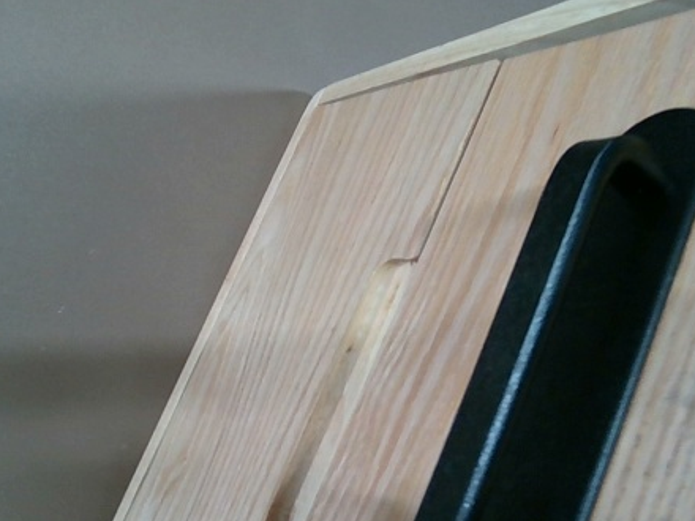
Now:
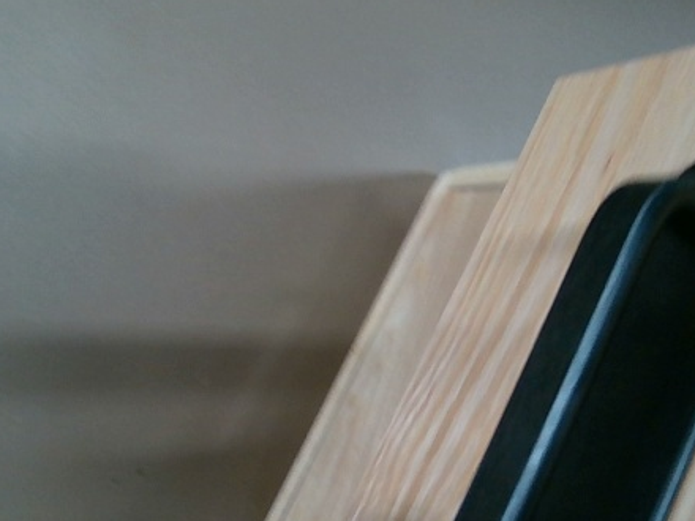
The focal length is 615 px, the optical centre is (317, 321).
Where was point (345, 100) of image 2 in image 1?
[201, 8]
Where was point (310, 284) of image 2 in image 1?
[174, 206]
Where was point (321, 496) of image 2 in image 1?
[190, 426]
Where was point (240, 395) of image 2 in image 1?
[101, 325]
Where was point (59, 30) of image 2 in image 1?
out of view
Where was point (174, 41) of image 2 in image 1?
out of view
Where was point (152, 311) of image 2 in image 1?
out of view
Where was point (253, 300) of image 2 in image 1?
[109, 222]
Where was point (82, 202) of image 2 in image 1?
out of view
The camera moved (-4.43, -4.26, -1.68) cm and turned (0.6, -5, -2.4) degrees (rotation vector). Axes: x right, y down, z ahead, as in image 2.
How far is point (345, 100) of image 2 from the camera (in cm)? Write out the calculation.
Same point in image 1: (201, 8)
Lens distortion: small
Without the rotation = (201, 8) rotated by (-0.6, 5, 2.4) degrees = (269, 16)
Shift in y = 16 − 100 = -84 px
Pixels from centre = 16 − 321 = -305 px
Depth = (focal length × move down − pixels from centre × move ahead) ÷ shift = (615 × (-4.26) − (-305) × (-1.68)) ÷ (-84) = (-2619.9 − 512.4) ÷ (-84) = -3132.3 ÷ (-84) = 37.3 cm
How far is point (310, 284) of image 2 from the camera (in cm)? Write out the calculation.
Same point in image 1: (174, 206)
Lens distortion: small
Without the rotation = (174, 206) rotated by (-0.6, 5, 2.4) degrees = (234, 210)
Shift in x = 234 − 310 = -76 px
Pixels from centre = 234 − 317 = -83 px
Depth = (focal length × move right − pixels from centre × move ahead) ÷ shift = (615 × (-4.43) − (-83) × (-1.68)) ÷ (-76) = (-2724.45 − 139.44) ÷ (-76) = -2863.89 ÷ (-76) = 37.7 cm
